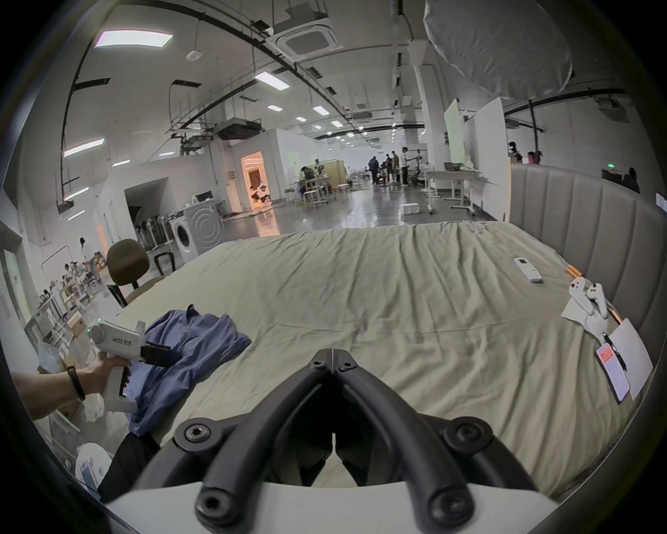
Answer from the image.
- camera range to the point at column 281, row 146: 6.21 meters
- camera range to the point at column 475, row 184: 2.85 meters
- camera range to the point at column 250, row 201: 7.16 meters
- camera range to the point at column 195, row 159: 5.72 meters
